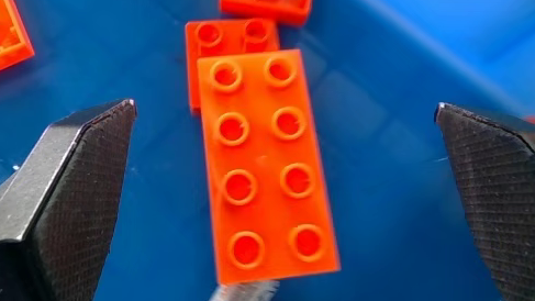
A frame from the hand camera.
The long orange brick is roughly 3 centimeters across.
